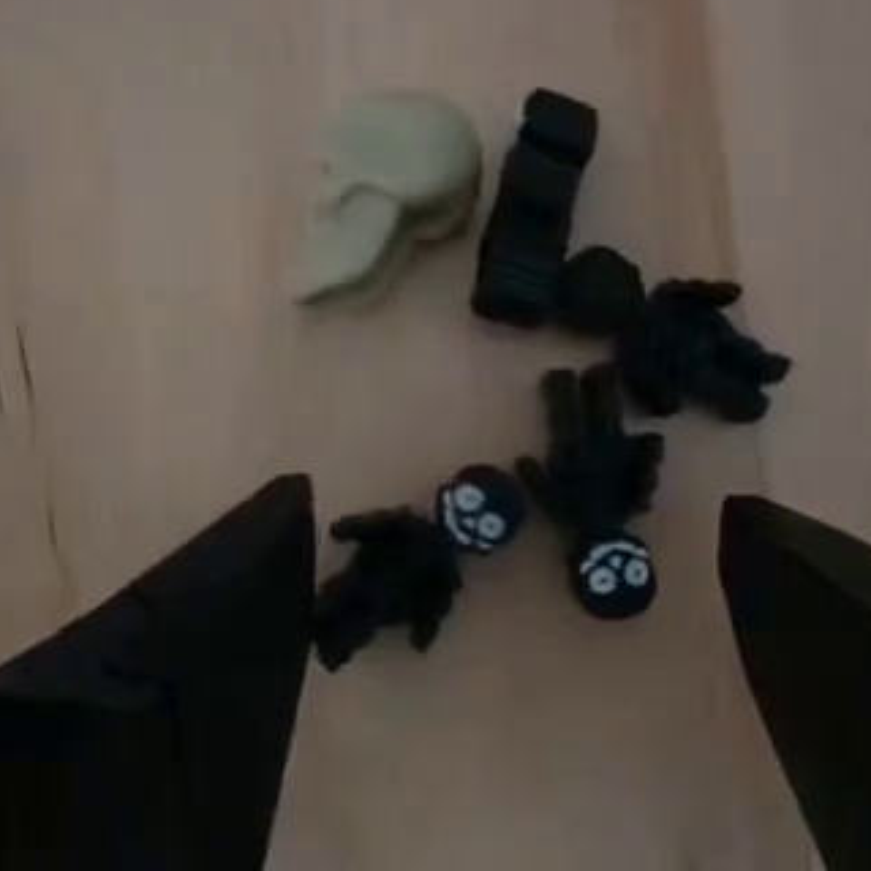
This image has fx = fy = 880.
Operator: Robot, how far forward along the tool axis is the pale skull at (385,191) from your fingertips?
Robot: 2.6 centimetres.
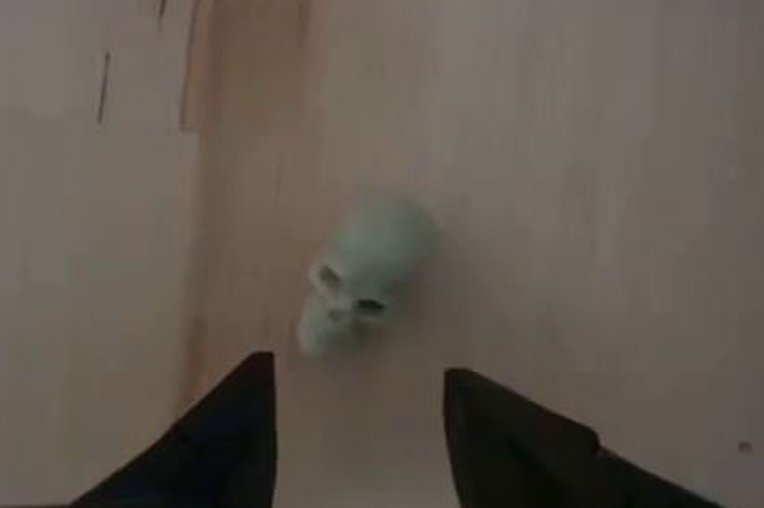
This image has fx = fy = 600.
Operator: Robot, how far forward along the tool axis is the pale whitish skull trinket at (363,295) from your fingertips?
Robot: 1.6 centimetres.
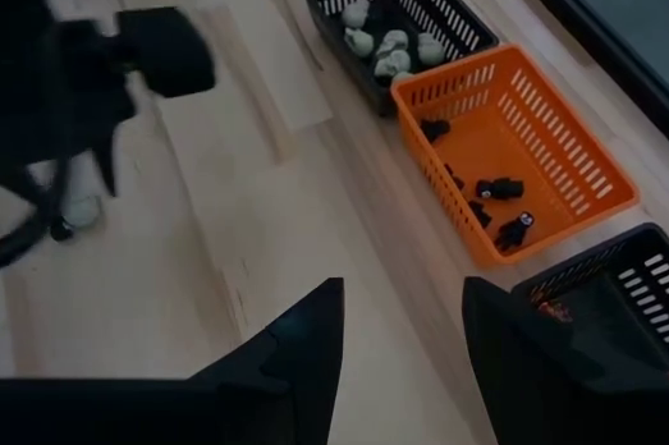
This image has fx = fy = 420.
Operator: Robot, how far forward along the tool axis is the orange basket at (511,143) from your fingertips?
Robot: 25.7 centimetres.
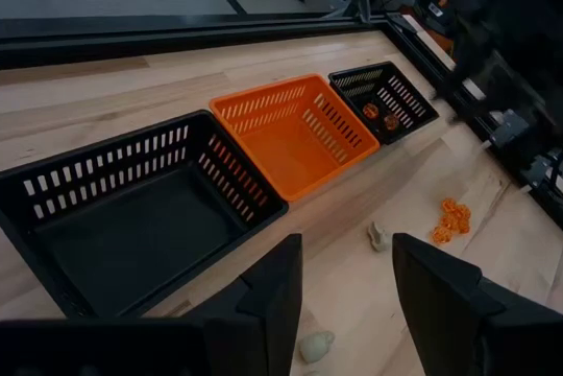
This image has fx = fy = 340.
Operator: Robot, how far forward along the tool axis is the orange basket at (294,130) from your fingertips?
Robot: 30.8 centimetres.
